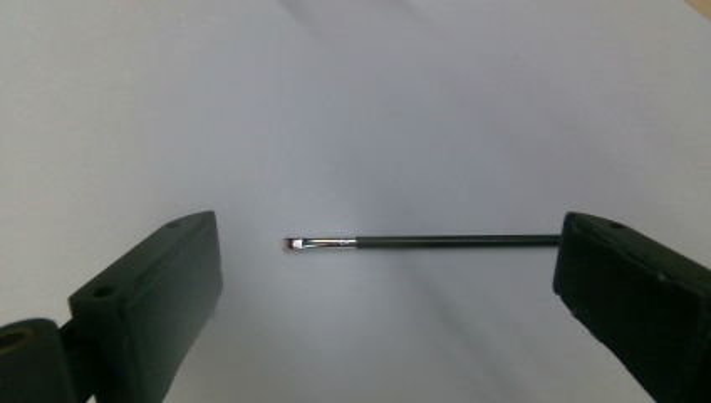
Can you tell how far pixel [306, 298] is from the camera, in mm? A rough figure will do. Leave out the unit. 172
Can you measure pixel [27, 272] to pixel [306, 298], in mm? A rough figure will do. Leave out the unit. 138
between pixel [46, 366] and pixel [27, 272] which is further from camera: pixel [27, 272]
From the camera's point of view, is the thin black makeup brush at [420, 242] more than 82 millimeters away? yes
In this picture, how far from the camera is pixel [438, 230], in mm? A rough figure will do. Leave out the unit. 181
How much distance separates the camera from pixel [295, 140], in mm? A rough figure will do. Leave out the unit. 197
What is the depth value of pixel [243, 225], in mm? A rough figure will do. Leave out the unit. 183
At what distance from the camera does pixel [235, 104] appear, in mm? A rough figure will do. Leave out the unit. 204
